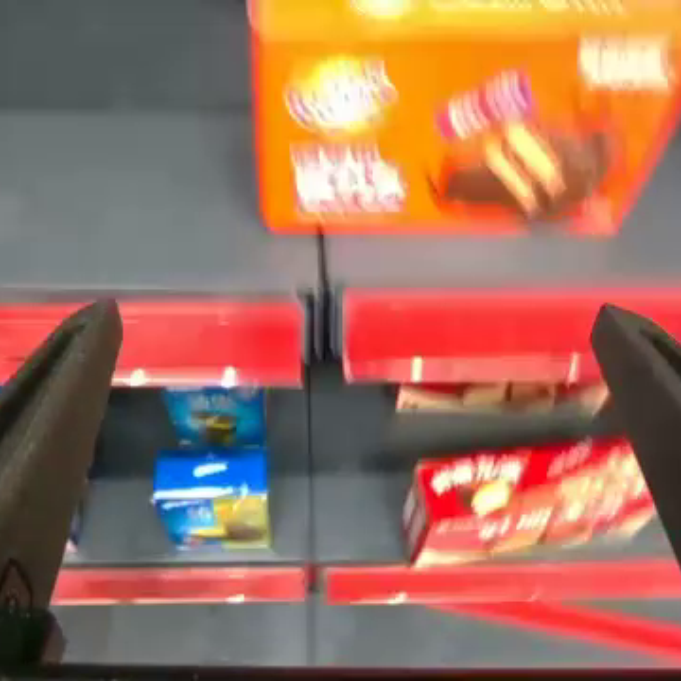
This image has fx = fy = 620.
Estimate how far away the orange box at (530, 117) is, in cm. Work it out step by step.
Physical size ≈ 19.0 cm
Opposite edges: (256, 117), (678, 117)
Size in the image = 678 − 256 = 422 px
Depth = focal length × physical size / size in the image = 620 × 19.0 / 422 = 27.9 cm
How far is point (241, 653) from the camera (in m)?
0.890
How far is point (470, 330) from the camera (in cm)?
30.9
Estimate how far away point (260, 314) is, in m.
0.309
